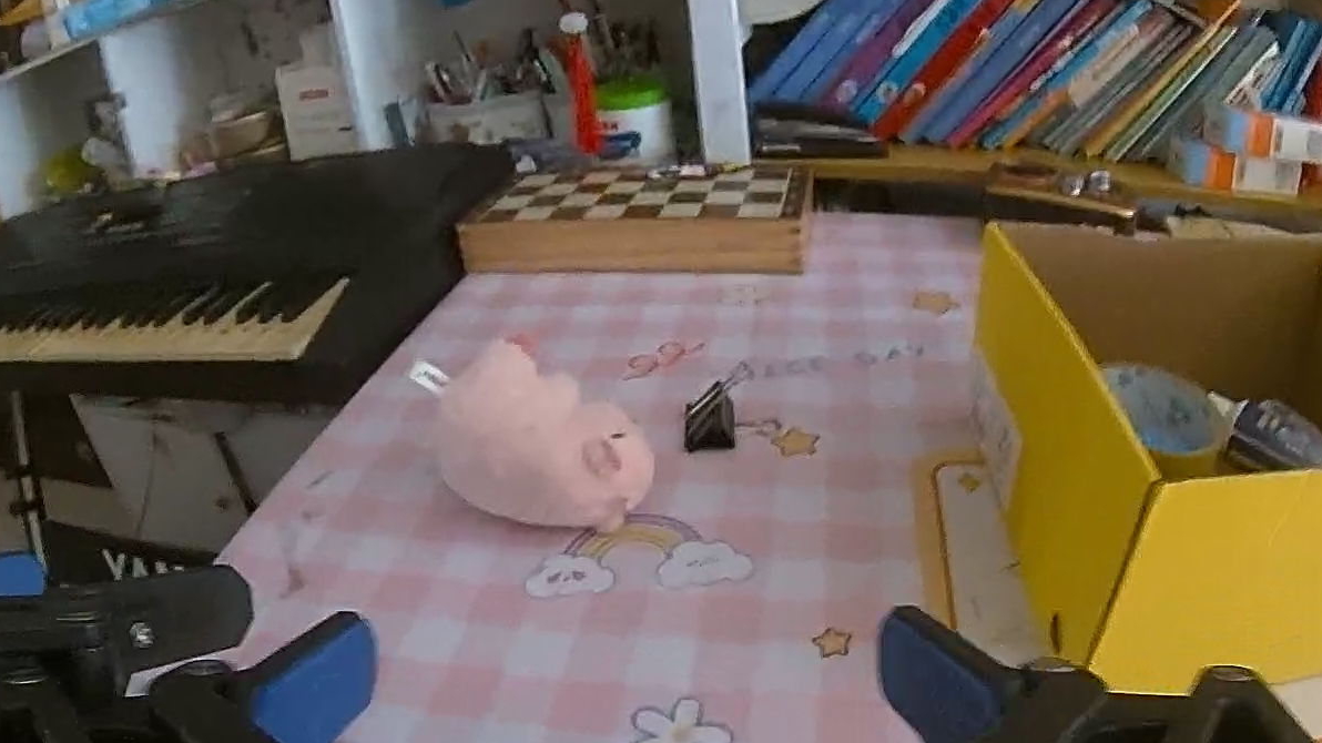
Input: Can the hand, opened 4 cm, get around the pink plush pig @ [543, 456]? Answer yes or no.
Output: no
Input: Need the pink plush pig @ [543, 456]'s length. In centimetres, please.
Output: 11.0
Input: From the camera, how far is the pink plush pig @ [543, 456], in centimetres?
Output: 37.0
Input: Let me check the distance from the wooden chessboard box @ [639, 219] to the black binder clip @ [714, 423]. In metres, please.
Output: 0.242
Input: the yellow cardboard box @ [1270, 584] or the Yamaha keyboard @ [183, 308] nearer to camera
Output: yellow cardboard box
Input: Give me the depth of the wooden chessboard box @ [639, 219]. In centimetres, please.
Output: 62.3
